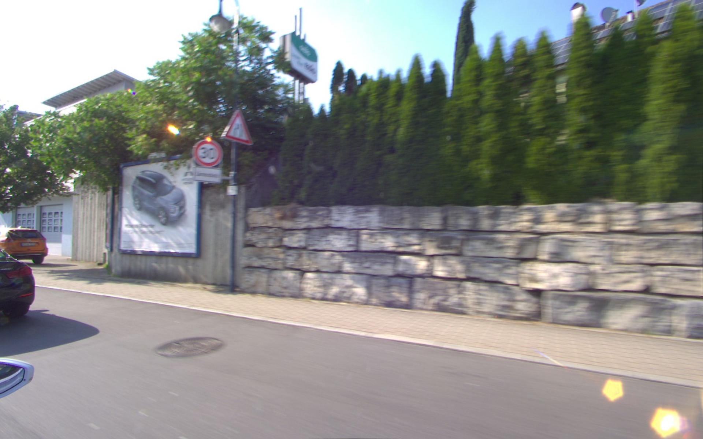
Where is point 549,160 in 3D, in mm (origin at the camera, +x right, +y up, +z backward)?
(3448, 1113, -6294)

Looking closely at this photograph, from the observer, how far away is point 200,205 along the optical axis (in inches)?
386

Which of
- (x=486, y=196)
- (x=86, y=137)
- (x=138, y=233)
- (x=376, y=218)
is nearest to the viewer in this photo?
(x=486, y=196)

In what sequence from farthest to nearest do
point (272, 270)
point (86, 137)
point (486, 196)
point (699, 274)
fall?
point (86, 137) → point (272, 270) → point (486, 196) → point (699, 274)

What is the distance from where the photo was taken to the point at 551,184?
6.24 meters

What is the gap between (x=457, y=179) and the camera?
6976 mm

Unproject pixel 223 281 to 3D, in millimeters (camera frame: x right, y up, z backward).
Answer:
(-3333, -1371, -9322)

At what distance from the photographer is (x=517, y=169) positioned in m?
6.56

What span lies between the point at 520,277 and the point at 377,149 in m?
3.88

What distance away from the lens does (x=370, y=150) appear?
7986mm

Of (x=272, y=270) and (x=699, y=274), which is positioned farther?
(x=272, y=270)

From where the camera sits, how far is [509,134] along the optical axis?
6.68 meters

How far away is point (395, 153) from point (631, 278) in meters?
4.68

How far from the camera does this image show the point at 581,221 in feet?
19.1

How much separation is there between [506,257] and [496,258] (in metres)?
0.17

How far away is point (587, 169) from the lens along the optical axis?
235 inches

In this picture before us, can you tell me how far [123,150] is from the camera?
11902mm

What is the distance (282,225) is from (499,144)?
16.3ft

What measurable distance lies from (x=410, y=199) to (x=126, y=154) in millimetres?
9812

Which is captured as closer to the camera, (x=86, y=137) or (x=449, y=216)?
(x=449, y=216)

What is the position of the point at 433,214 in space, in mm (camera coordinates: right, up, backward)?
(1565, 223, -6911)

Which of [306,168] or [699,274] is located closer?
[699,274]

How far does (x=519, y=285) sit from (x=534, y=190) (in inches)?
65.2
